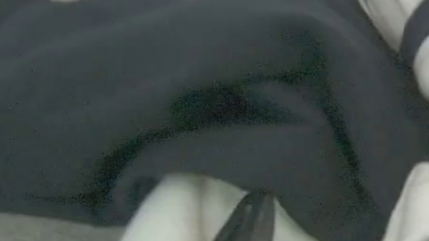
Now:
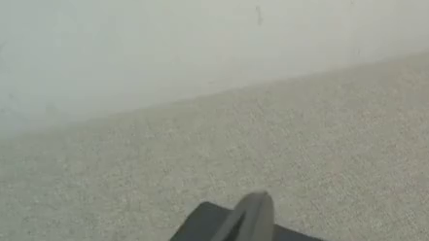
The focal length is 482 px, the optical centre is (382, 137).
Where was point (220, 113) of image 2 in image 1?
out of view
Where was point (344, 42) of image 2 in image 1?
out of view
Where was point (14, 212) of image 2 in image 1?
out of view
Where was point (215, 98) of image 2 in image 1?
out of view
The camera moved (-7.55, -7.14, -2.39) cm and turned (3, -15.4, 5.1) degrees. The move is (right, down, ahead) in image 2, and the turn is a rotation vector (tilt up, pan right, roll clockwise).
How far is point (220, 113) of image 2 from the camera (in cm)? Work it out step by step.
Same point in image 1: out of view, so can't triangulate
Depth by eye ≈ 36.4 cm
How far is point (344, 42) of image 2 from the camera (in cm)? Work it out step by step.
Same point in image 1: out of view, so can't triangulate
Depth by eye ≈ 56.7 cm
